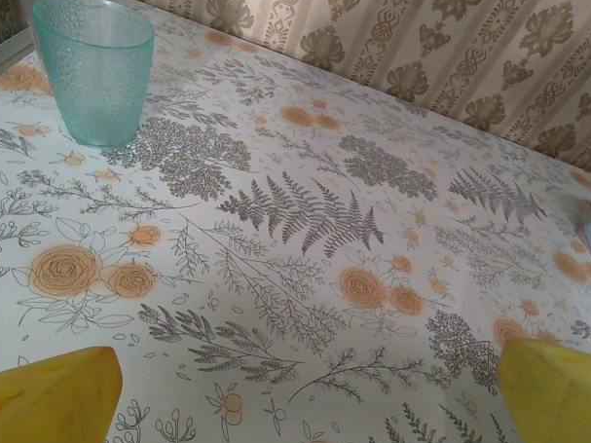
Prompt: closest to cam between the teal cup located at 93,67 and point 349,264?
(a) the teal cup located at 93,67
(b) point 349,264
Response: (a) the teal cup located at 93,67

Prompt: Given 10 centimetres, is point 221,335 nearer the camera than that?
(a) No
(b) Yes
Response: (a) No

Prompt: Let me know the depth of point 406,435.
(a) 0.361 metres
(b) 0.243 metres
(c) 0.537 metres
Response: (b) 0.243 metres

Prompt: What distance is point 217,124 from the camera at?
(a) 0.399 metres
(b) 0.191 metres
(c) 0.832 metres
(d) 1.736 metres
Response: (a) 0.399 metres

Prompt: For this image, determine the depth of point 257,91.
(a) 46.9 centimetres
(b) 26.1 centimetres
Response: (a) 46.9 centimetres

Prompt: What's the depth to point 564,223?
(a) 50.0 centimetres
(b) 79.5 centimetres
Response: (a) 50.0 centimetres

